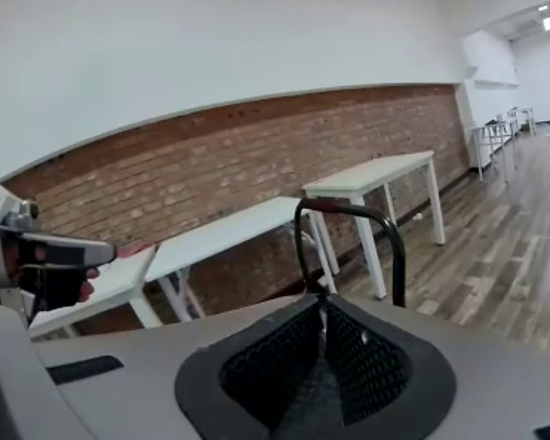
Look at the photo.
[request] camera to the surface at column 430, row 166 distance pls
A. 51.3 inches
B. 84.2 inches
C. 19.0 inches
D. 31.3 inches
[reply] A.
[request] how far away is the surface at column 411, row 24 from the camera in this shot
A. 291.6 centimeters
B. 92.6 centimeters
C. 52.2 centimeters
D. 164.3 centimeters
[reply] D.
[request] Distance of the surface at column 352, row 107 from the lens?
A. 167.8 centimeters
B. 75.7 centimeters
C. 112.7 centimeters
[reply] A.
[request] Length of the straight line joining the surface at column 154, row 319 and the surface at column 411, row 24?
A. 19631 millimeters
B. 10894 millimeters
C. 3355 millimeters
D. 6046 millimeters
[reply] C.
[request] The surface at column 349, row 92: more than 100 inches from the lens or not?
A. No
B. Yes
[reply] A.
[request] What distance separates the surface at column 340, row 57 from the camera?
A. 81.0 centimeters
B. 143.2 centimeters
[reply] B.
